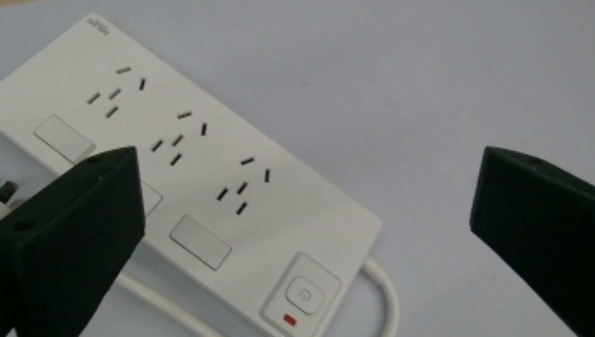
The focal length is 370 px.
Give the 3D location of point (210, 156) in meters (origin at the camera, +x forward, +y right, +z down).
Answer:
(0.197, -0.048, -0.006)

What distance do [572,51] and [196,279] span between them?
364 millimetres

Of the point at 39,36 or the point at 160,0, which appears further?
the point at 160,0

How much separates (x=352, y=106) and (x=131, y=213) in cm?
19.5

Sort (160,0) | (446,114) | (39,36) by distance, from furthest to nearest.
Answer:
1. (446,114)
2. (160,0)
3. (39,36)

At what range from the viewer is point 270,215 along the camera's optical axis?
195 mm

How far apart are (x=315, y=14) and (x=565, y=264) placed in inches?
9.67

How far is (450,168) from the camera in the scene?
0.26 m

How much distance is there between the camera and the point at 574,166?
0.938ft

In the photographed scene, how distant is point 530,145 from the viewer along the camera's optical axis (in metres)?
0.28

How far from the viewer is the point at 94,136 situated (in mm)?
187

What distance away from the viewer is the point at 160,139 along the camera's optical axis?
194 mm

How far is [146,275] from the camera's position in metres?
0.19

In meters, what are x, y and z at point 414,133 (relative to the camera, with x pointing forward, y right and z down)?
(0.261, 0.083, -0.025)

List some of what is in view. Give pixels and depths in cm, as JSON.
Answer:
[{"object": "white plastic power strip", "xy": [181, 178], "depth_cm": 19.0}]

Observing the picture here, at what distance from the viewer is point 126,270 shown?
0.19 m

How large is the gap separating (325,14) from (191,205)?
0.18 m

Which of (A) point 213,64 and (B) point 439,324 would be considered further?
(A) point 213,64
